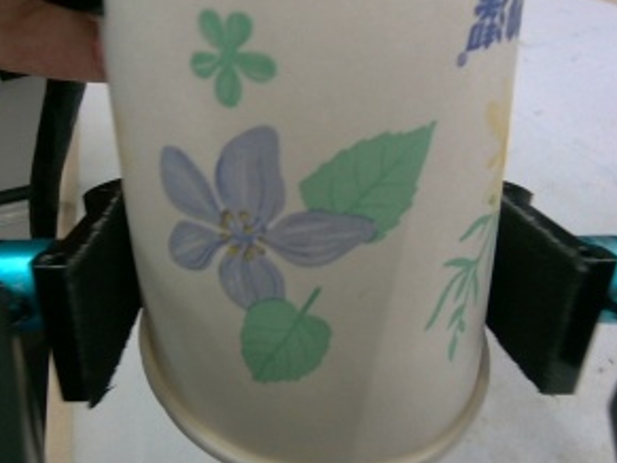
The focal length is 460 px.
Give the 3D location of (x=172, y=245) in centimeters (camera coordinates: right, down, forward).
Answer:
(-2.2, 0.2, 7.1)

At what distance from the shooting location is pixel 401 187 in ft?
0.211

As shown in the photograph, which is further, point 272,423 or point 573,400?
point 573,400

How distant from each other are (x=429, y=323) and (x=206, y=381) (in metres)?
0.039

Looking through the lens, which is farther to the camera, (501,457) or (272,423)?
(501,457)

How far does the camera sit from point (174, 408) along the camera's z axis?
0.087 m

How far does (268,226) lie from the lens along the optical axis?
65 millimetres

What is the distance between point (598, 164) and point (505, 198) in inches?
8.82

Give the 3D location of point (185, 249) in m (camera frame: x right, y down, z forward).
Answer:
(-0.019, 0.003, 0.070)

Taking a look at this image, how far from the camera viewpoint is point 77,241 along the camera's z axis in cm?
7.7

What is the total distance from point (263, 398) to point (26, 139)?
1916 mm

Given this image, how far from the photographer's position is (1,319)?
6.2 cm

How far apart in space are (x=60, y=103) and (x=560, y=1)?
0.480 meters

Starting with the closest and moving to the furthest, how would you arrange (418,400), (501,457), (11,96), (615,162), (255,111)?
(255,111), (418,400), (501,457), (615,162), (11,96)

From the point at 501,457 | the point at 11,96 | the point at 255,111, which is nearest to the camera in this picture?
the point at 255,111

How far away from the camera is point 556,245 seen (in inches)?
3.23

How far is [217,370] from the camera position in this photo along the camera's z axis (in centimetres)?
7.7

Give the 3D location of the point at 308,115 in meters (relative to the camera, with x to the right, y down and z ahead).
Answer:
(0.000, -0.015, 0.059)

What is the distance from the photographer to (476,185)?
0.235 ft

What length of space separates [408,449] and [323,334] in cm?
3.0

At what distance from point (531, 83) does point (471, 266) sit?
333mm

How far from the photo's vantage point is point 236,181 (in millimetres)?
63

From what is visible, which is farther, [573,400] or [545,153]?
[545,153]
